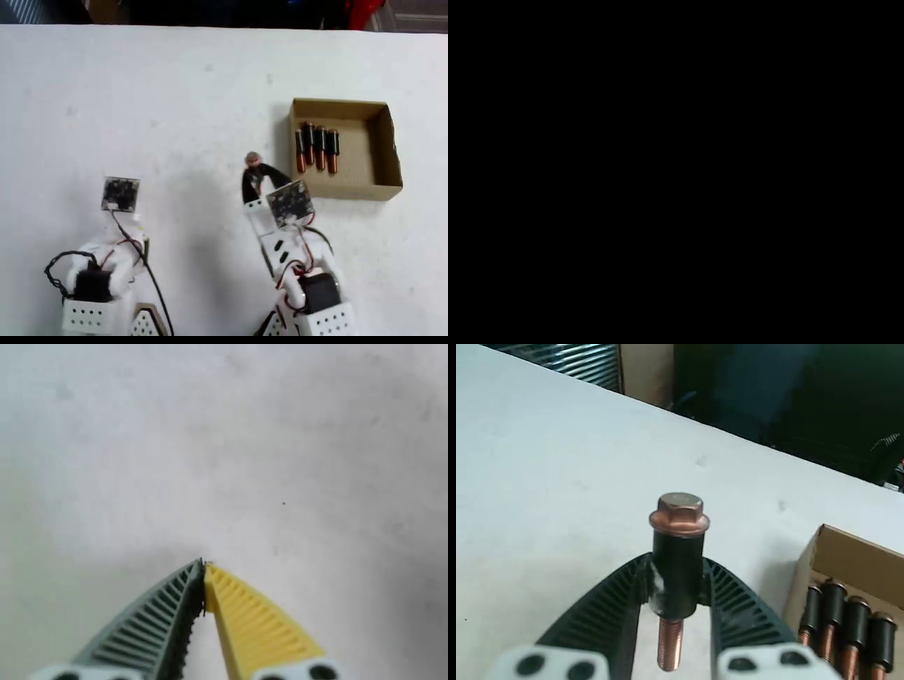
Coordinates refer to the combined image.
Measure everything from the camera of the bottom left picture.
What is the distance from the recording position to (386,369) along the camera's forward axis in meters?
0.16

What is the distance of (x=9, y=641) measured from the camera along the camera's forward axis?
0.14 meters

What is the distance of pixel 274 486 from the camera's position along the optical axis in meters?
0.15

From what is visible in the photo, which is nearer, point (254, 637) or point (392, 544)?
point (254, 637)

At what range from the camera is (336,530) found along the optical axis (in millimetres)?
144

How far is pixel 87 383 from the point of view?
0.527ft

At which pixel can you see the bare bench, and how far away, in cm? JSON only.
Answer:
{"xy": [211, 428], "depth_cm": 15.5}

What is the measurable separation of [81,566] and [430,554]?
6.15 inches

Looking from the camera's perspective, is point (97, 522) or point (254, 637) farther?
point (97, 522)

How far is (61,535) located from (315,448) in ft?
0.41

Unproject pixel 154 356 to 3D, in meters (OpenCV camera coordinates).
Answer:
(-0.036, -0.080, 0.163)

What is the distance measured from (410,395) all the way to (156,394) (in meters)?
0.13

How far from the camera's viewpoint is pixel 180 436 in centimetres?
15.4

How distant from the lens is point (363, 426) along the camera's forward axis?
0.15m

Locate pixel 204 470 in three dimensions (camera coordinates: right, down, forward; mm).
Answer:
(-10, -20, 151)

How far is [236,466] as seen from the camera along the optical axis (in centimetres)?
15.1

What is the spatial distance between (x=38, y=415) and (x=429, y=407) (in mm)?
193
